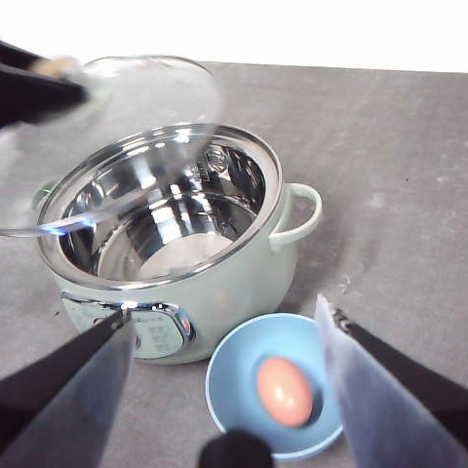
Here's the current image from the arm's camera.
1. position of the egg wrt camera, x right, y down, z forward, units metres?
(0.045, 0.130, 0.359)
2. From the gripper's fingertips, what is the position of the steamer, in metres? Axes: x right, y down, z forward.
(-0.021, 0.014, 0.214)
